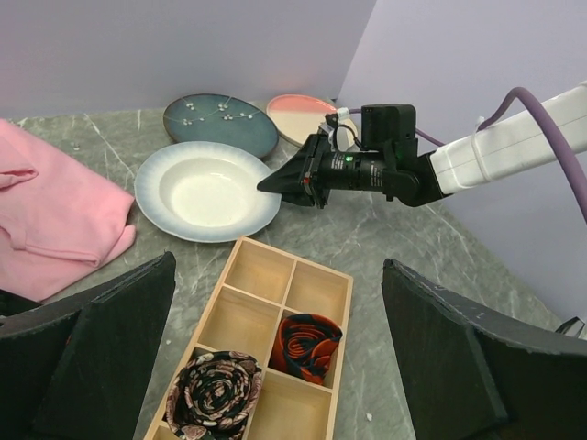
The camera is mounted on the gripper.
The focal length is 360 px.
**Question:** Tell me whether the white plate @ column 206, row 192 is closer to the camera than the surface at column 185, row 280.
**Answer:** no

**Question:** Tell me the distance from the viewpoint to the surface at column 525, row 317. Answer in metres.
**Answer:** approx. 0.594 metres

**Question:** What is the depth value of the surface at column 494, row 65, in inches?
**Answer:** approx. 24.8 inches

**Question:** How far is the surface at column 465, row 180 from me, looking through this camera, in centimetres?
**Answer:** approx. 39.5 centimetres

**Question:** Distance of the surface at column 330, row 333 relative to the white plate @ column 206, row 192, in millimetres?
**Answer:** approx. 286 millimetres

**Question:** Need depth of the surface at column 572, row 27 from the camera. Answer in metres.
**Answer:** approx. 0.536 metres

